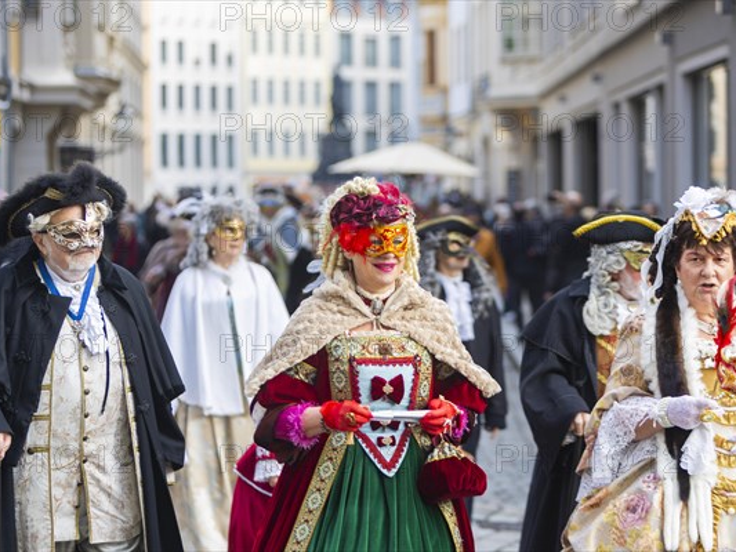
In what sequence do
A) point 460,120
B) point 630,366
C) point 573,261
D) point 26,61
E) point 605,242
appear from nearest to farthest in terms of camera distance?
point 630,366
point 605,242
point 573,261
point 26,61
point 460,120

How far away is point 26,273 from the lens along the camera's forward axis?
357 inches

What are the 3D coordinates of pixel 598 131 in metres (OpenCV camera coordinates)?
(3.76, -2.36, 38.73)

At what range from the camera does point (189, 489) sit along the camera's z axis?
40.7ft

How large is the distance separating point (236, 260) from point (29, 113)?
30.3 meters

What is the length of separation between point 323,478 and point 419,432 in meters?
0.36

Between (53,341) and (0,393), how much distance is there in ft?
0.98

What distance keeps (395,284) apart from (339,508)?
2.85 feet

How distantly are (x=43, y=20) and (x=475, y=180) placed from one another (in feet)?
107

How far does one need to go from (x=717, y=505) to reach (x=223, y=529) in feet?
17.5

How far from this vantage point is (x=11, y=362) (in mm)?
8835

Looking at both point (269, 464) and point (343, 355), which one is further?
point (269, 464)

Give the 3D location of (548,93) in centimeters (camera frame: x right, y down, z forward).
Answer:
(373, -377, 4886)

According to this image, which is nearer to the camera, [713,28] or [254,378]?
[254,378]

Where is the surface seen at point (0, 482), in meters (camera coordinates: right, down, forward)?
(-1.34, 0.75, 8.65)

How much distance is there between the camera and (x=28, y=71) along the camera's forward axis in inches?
1663

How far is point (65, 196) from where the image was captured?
29.8 feet

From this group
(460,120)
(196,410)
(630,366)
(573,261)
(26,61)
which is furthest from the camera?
(460,120)

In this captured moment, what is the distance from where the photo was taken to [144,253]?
27.7 meters

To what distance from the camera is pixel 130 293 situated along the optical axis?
9333 mm

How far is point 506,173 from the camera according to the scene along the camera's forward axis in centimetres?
5838

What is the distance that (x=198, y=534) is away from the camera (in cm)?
1225

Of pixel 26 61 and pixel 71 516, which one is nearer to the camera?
pixel 71 516
